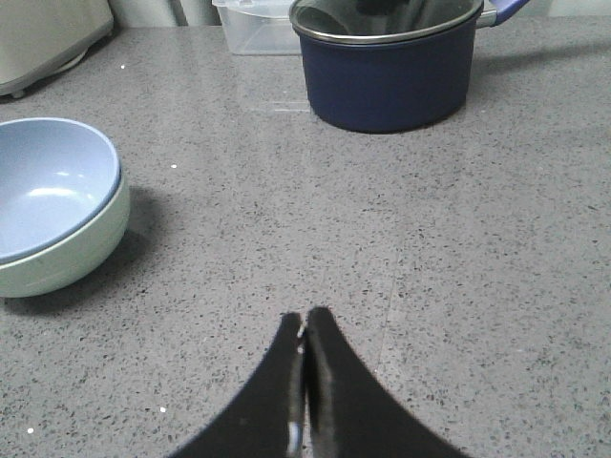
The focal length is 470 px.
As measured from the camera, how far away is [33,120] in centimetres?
35.0

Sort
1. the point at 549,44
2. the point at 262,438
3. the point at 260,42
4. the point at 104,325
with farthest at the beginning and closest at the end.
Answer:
the point at 260,42
the point at 549,44
the point at 104,325
the point at 262,438

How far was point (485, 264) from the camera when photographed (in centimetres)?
30.0

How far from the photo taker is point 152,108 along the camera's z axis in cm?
52.7

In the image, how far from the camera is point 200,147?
45.1 cm

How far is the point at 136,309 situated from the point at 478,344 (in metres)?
0.212

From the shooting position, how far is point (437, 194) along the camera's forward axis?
356 mm

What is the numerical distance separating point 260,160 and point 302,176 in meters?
0.048

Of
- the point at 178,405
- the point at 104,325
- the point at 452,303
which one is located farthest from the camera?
the point at 104,325

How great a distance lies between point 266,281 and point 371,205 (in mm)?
102

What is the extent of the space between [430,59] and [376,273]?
189mm

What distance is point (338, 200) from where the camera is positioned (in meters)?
0.365

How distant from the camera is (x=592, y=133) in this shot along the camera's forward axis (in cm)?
38.8

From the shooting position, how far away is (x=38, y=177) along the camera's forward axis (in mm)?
371

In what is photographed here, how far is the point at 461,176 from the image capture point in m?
0.369

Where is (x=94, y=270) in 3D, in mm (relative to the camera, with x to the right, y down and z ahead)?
(-151, 38, 343)

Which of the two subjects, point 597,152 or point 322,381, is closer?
point 322,381

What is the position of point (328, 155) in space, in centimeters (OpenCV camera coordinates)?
(2.3, -5.5, 41.3)

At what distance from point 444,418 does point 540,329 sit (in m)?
0.078

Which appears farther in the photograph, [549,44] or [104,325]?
[549,44]

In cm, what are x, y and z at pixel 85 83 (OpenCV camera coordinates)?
(-27.5, -17.0, 60.0)

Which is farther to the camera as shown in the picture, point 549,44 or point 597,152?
point 549,44

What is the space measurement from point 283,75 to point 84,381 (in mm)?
389
